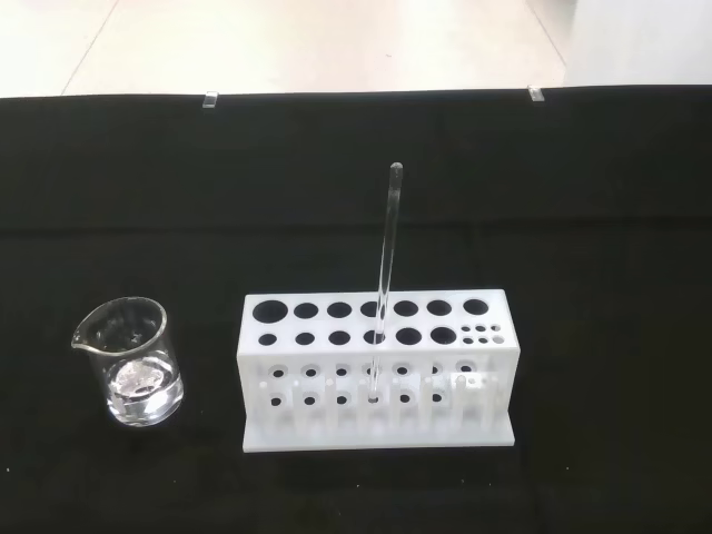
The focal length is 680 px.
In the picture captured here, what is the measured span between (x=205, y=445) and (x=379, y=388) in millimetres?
156

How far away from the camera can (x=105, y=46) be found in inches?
109.08

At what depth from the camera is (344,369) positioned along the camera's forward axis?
557 millimetres

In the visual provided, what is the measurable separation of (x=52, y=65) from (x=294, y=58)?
3.030 feet

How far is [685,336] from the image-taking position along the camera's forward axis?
0.68 m

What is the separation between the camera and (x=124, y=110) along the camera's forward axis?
1011 mm

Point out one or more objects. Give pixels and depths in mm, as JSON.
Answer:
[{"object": "rod", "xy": [383, 274], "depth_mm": 522}, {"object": "rack", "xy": [376, 373], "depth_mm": 562}]

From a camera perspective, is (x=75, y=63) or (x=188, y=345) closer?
(x=188, y=345)

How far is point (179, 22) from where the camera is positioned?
2.95 metres

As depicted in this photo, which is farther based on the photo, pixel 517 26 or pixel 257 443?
pixel 517 26

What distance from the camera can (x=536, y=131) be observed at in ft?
3.17

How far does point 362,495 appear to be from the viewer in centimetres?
54.4

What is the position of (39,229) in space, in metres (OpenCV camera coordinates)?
(-0.372, -0.044, 0.797)

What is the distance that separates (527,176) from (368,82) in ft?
5.88

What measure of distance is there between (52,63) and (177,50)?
0.47 meters

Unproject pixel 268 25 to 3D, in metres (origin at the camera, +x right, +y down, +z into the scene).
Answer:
(-0.390, -1.048, 2.947)

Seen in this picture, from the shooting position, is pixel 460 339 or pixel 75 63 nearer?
pixel 460 339

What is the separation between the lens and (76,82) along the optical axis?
2.53m
